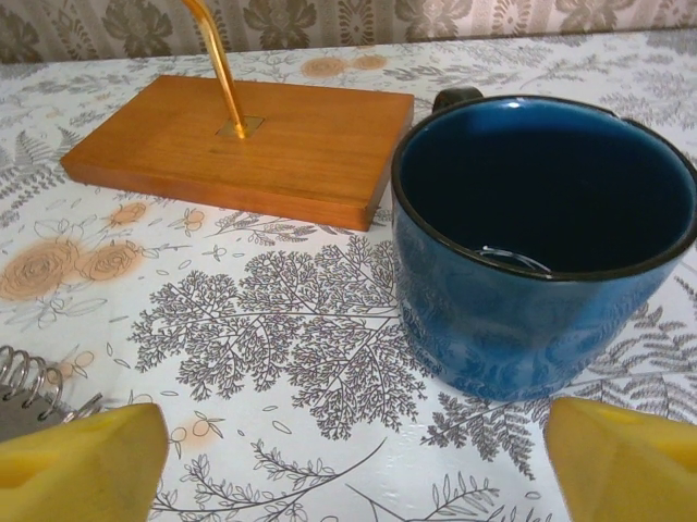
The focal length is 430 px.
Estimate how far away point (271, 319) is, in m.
0.203
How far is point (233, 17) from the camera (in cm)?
39.9
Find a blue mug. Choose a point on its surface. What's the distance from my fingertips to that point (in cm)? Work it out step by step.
Where the fingertips would meet: pixel (357, 422), depth: about 9.3 cm
Blue mug: pixel (542, 220), depth: about 18.0 cm
Forward = object depth - fingertip depth = 18.0 - 9.3 = 8.7 cm
Right of the fingertips: about 8.0 cm
Down from the fingertips: about -5.3 cm
Distance = sqrt(forward^2 + right^2 + down^2) = sqrt(8.7^2 + 8.0^2 + (-5.3)^2) = 13.0 cm
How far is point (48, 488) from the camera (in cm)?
6.1
